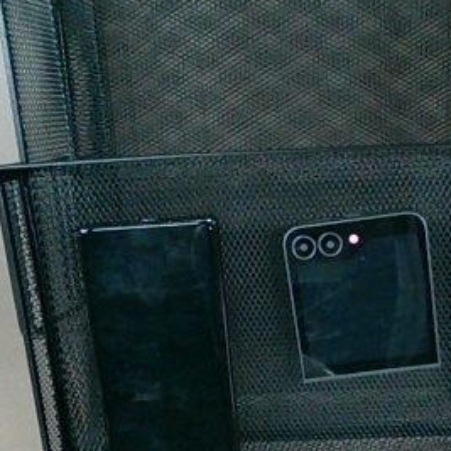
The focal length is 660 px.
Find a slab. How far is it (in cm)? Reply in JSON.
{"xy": [161, 357], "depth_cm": 33.7}
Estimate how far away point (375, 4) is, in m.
0.42
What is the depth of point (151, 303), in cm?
33.0
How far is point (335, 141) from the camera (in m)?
0.45
